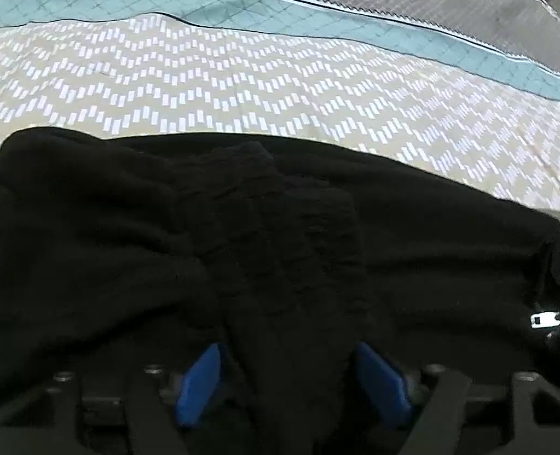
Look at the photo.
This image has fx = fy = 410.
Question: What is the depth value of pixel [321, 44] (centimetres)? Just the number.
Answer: 42.7

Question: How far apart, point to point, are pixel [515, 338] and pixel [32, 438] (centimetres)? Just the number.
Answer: 20.2

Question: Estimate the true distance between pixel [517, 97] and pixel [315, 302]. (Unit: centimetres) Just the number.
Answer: 50.4

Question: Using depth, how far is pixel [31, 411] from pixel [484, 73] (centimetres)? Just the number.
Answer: 62.6

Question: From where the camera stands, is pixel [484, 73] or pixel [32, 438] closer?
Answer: pixel [32, 438]

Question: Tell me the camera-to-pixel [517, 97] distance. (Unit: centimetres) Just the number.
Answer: 49.1

